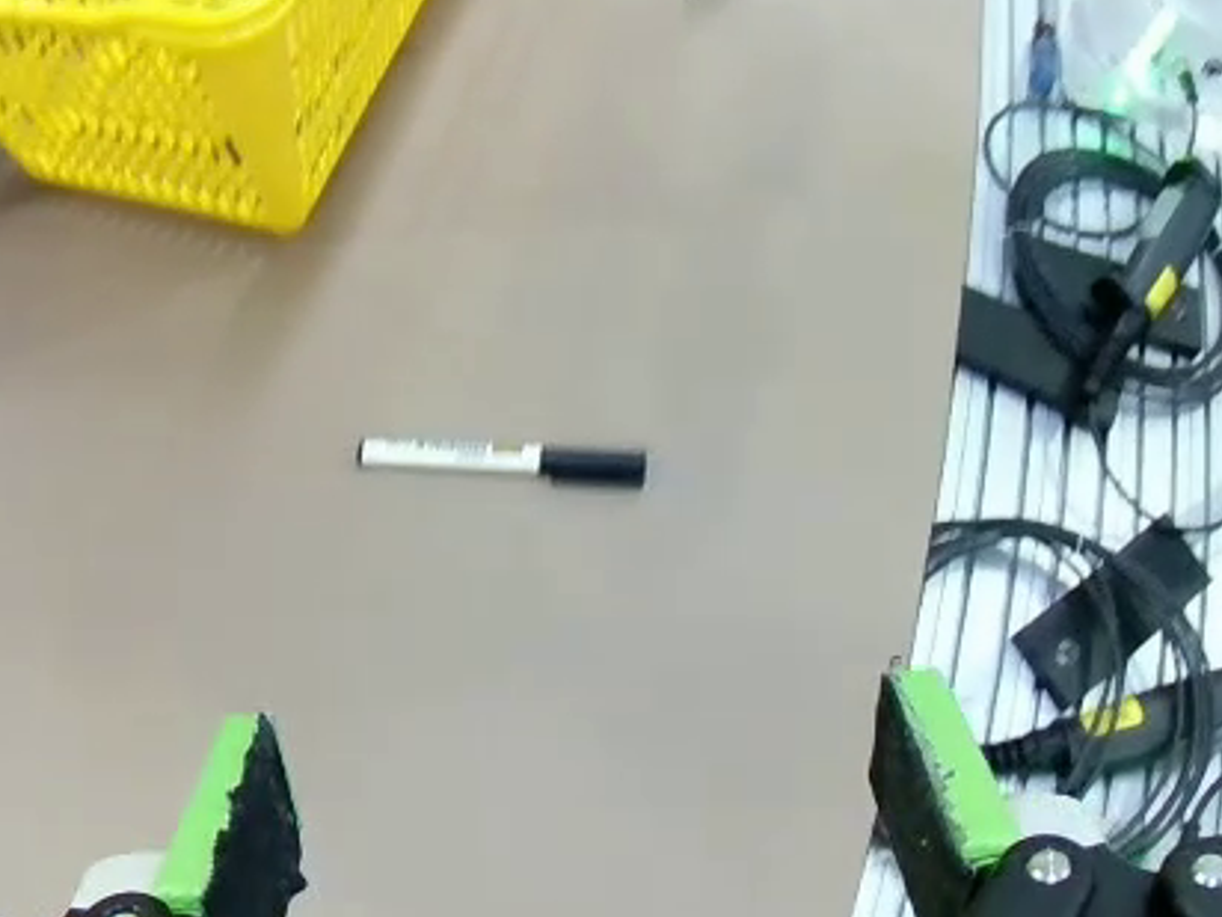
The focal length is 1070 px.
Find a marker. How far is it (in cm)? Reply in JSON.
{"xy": [467, 455], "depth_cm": 50.9}
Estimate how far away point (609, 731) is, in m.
0.449
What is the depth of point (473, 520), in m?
0.499
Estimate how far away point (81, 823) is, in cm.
43.0
